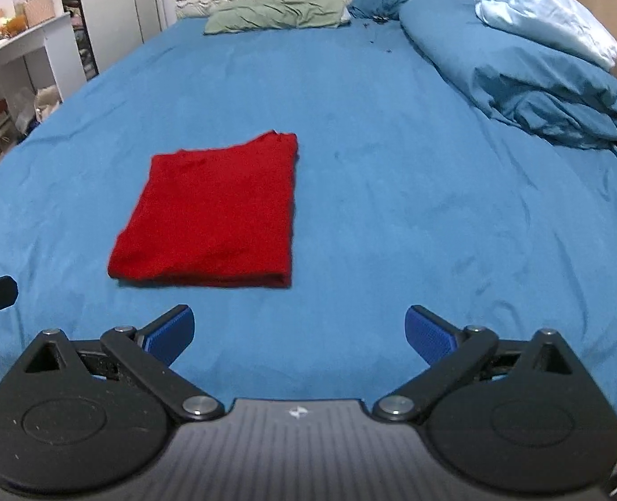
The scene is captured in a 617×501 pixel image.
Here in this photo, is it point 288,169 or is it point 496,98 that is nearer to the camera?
point 288,169

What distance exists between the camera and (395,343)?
308 millimetres

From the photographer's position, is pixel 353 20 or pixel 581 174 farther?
pixel 353 20

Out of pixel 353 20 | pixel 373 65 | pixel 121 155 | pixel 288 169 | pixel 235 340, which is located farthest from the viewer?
pixel 353 20

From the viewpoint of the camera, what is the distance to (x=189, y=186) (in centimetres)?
42.8

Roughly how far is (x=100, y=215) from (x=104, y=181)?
98 mm

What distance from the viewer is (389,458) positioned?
4.7cm

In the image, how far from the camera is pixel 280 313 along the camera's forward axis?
33.3 cm

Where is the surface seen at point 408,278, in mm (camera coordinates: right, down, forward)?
(111, 32, 359)

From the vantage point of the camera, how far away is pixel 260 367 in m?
0.295

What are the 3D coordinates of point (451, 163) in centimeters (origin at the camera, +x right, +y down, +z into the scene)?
(23.7, -14.1, 50.4)

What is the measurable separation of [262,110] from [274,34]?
2.542 feet

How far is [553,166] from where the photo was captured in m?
0.501

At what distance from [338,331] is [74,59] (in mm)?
1469

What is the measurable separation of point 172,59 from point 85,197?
0.804 metres

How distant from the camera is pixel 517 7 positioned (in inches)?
20.43

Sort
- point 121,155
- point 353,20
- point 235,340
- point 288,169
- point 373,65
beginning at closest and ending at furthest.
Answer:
1. point 235,340
2. point 288,169
3. point 121,155
4. point 373,65
5. point 353,20

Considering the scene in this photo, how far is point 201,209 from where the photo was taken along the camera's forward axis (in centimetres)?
39.8

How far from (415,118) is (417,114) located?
0.019 meters

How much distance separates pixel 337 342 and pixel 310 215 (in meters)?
0.178

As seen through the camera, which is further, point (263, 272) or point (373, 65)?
point (373, 65)

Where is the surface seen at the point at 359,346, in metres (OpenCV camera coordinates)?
(0.048, 0.092, 0.308)

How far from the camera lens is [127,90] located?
81.9cm
